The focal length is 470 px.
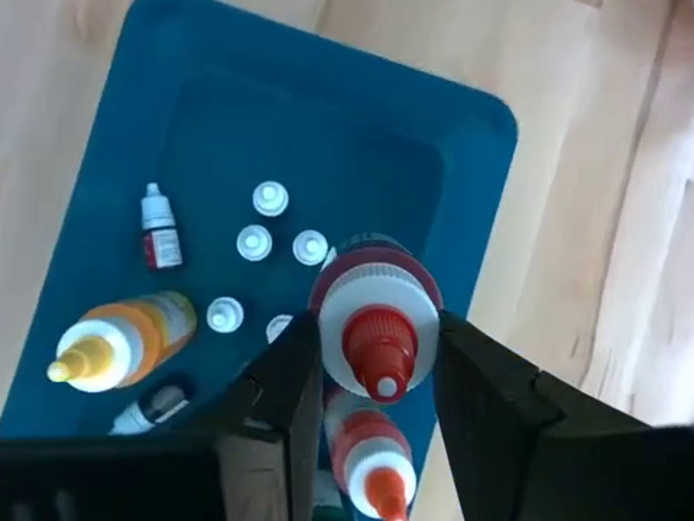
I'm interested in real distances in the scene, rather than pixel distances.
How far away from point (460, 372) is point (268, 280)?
20.0 centimetres

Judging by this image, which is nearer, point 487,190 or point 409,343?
point 409,343

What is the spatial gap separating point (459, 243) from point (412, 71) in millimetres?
93

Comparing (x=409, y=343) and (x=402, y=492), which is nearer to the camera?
(x=409, y=343)

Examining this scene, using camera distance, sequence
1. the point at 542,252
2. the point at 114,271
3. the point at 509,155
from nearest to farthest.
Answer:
the point at 509,155, the point at 114,271, the point at 542,252

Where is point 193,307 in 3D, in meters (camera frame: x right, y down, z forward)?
(-0.087, 0.026, 0.262)

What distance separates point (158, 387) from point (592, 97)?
0.318 m

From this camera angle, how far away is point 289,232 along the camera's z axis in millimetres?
273

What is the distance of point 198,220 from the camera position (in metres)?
0.267

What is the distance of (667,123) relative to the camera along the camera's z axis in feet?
1.004

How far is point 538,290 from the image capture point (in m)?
0.295

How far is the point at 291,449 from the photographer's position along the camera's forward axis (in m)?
0.062

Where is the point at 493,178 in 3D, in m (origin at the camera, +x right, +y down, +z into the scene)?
(0.074, -0.041, 0.238)

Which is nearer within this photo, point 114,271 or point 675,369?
point 114,271

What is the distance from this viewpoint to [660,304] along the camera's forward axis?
1.004ft

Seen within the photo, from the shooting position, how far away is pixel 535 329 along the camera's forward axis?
0.295m

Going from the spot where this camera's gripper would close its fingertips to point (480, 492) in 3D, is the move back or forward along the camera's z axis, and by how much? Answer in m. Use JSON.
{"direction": "back", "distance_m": 0.033}

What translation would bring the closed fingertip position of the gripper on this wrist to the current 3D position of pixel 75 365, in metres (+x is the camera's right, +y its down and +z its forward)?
(-0.104, 0.019, 0.053)

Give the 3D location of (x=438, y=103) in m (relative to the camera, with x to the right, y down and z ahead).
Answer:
(0.047, -0.080, 0.240)

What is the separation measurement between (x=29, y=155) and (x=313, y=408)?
0.262m

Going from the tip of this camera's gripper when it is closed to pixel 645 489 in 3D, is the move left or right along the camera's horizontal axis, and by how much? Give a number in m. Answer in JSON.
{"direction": "right", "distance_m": 0.018}

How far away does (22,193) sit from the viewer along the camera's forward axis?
0.258 metres

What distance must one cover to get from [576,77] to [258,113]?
0.201m

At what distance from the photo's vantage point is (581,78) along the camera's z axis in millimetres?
299

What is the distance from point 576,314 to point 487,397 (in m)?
0.258

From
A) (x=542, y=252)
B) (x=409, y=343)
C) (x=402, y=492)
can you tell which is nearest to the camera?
(x=409, y=343)

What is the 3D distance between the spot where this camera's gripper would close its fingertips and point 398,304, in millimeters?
10
